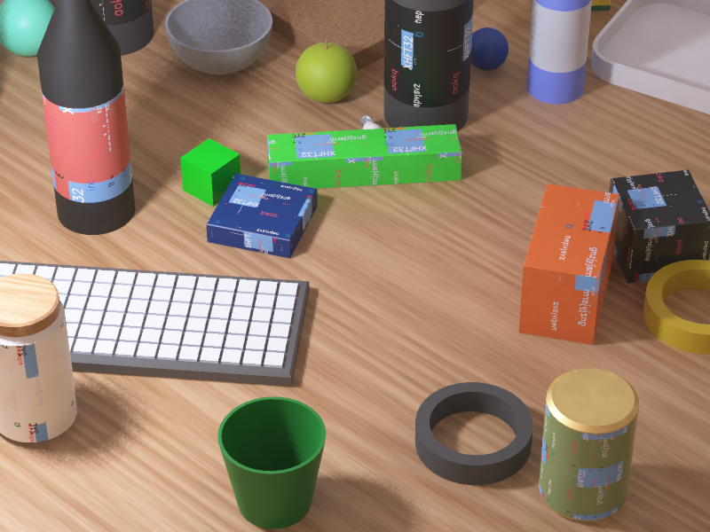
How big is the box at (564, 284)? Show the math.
Real size ≈ 14.4 cm
Edge pixels: (555, 338), (580, 189)
Size in pixels = sqrt((580 - 555)^2 + (338 - 189)^2) = 151 px
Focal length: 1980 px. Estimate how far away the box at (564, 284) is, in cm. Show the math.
Distance = focal length * real size / size in pixels = 1980 * 14.4 / 151 = 188.8 cm
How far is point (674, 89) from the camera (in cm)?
206.5
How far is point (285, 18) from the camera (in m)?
2.155
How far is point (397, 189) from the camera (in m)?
1.966
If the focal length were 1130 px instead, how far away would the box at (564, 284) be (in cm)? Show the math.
Distance = focal length * real size / size in pixels = 1130 * 14.4 / 151 = 107.8 cm
